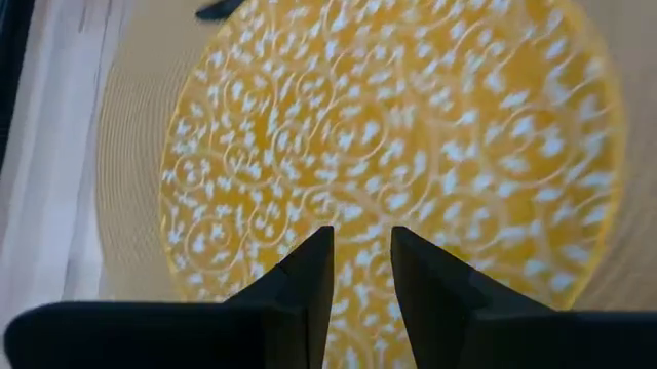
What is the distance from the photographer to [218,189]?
0.639ft

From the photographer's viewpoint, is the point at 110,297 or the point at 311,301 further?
the point at 110,297

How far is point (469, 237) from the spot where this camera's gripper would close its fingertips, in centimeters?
5.4

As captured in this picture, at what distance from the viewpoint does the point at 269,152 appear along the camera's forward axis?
0.189 meters

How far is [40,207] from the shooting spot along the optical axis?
0.292 metres

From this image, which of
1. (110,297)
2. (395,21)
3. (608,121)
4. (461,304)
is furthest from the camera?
(110,297)

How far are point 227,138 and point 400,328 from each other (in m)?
0.140

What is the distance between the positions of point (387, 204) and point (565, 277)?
0.240 feet

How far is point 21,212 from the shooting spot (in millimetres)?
306

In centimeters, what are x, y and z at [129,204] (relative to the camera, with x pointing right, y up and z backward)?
(-14.7, -1.2, -24.1)

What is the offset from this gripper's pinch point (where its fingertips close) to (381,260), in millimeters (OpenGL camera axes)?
(13, -14, -42)

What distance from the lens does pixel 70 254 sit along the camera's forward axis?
10.32 inches

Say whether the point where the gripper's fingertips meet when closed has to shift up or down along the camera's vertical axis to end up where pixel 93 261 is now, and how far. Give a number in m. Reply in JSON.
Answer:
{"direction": "down", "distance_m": 0.037}

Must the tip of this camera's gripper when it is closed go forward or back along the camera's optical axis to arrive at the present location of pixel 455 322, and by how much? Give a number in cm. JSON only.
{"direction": "back", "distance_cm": 4.6}

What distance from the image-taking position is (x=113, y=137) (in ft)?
0.865

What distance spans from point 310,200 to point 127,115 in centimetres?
18.5

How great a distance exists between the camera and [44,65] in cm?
33.7

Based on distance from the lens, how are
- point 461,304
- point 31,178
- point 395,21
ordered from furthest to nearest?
point 31,178 → point 395,21 → point 461,304

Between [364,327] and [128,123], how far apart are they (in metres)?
0.234

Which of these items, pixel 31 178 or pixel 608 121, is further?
pixel 31 178

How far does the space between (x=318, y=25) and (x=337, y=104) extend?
0.162 ft

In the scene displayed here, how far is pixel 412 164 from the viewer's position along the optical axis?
154 mm

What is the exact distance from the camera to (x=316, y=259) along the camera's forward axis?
0.078 m

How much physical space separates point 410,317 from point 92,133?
0.303 metres

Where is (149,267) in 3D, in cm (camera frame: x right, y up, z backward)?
(-12.2, -5.3, -22.1)

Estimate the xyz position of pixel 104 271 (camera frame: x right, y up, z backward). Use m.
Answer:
(-0.166, -0.061, -0.240)

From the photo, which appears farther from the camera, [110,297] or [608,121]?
[110,297]
